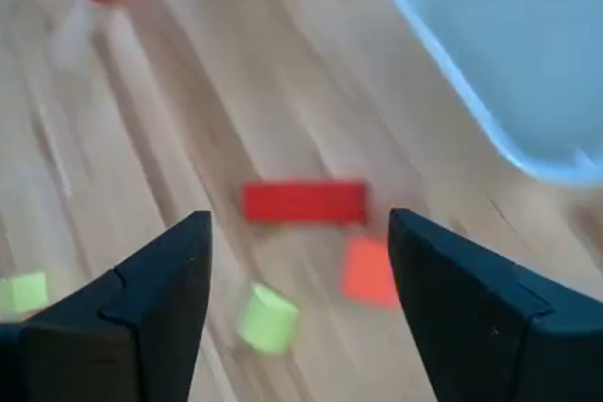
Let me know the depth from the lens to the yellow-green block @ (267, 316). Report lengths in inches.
10.7 in
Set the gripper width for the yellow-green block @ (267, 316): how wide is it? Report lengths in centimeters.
3.3 cm
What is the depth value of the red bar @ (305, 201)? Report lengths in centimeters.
26.9 cm
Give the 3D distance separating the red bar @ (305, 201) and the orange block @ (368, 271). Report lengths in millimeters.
57 mm
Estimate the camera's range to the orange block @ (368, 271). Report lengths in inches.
9.1 in
